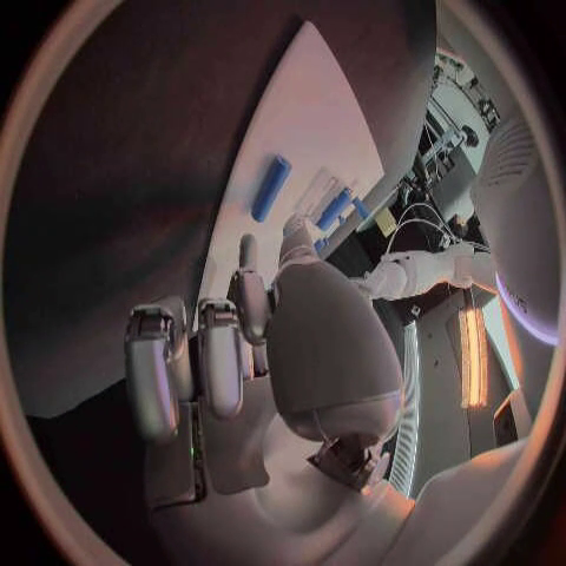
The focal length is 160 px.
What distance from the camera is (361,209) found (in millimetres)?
282

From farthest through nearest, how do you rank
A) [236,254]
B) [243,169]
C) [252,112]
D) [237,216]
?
[236,254] > [237,216] > [243,169] > [252,112]

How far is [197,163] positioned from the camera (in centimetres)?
8.1

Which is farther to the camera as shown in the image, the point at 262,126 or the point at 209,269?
the point at 209,269

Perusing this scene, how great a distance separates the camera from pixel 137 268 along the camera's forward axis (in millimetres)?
101

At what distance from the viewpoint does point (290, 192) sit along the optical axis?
161 millimetres

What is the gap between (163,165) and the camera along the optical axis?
0.218ft

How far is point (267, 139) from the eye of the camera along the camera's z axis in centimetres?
9.4

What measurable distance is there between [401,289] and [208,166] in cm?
48.2

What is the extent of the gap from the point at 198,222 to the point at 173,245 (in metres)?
0.027

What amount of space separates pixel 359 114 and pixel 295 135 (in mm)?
84

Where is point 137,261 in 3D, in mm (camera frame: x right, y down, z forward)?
(-113, -13, 97)

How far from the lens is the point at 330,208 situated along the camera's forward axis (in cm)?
20.3

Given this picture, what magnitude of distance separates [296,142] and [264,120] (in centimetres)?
3.8

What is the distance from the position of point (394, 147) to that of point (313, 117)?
266 mm

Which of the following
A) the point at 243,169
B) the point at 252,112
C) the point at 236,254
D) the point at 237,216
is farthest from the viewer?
the point at 236,254

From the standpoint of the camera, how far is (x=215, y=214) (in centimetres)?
12.3

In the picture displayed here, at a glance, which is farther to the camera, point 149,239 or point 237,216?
point 237,216

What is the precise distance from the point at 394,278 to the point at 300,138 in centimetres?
40.9

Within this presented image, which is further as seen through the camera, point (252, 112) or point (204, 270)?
point (204, 270)

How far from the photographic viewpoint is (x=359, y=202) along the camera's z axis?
11.21 inches

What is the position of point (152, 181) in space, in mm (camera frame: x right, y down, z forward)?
(-73, -47, 68)

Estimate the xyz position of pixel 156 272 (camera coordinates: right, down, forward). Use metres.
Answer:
(-0.113, -0.007, 0.120)
